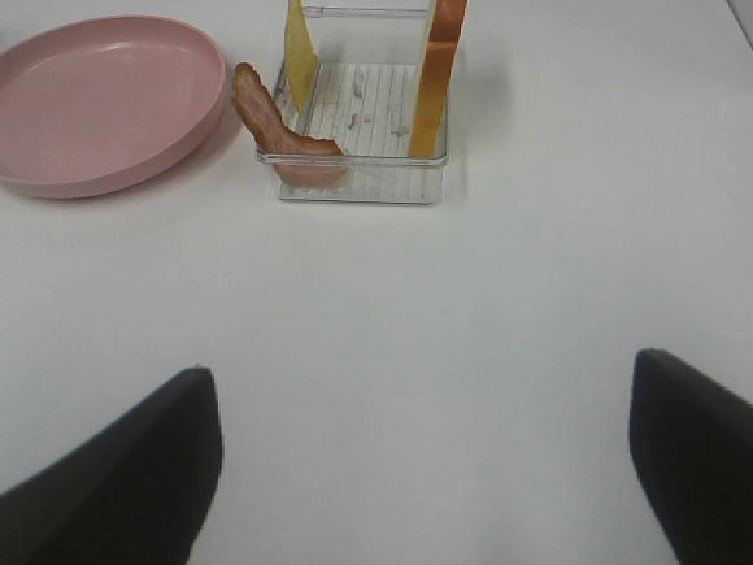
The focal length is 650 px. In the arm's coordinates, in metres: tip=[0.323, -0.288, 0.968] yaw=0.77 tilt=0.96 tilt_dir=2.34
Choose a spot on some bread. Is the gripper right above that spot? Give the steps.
Bread: pixel (439, 59)
Spot straight below the gripper: below the image
Offset right in the image ≈ 0.022 m
Offset up in the image ≈ 0.298 m
Image right, in the arm's axes = (cos(yaw), sin(yaw)) = (cos(0.77), sin(0.77)) = (0.718, 0.696)
Image up, in the arm's axes = (-sin(yaw), cos(yaw)) = (-0.696, 0.718)
Move = offset right · image right + offset up · image up = 0.022 · (0.718, 0.696) + 0.298 · (-0.696, 0.718) = (-0.192, 0.229) m
Target = tip + move = (0.323, -0.288) + (-0.192, 0.229) = (0.131, -0.059) m
Distance to move = √((-0.192)² + 0.229²) = 0.299 m
Lined up (within 0.02 m)? 0.299 ≥ 0.02, so no
